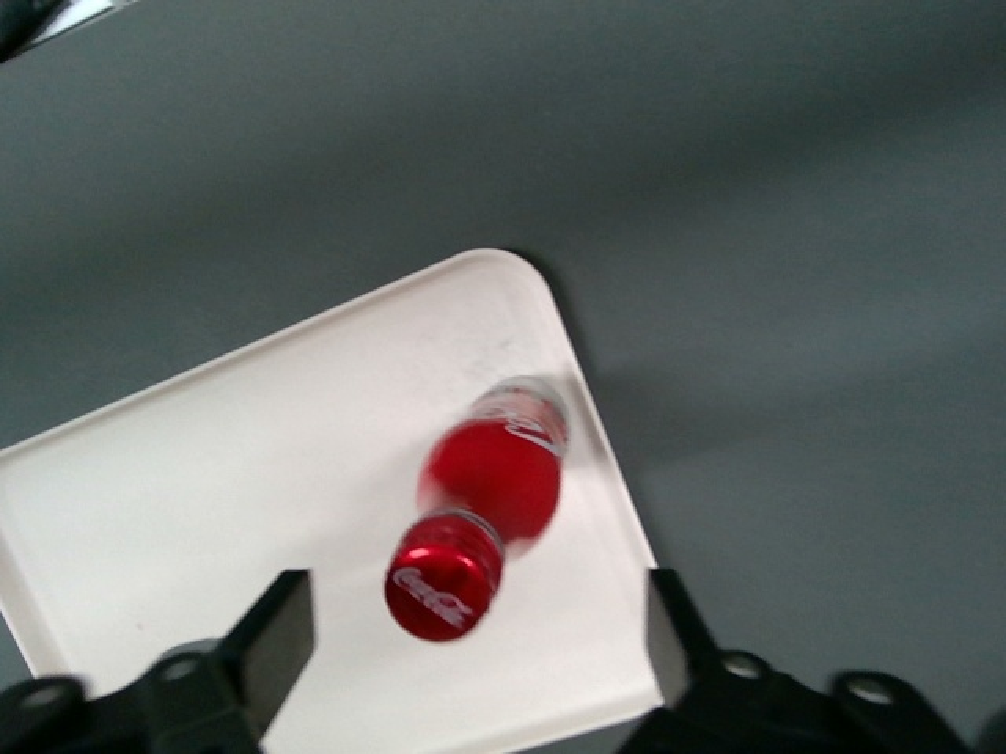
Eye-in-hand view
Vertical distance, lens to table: 315 millimeters.
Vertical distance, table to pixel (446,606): 182 millimeters.
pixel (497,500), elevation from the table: 131 millimeters.
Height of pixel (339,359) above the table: 0 millimeters.
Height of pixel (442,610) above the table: 182 millimeters.
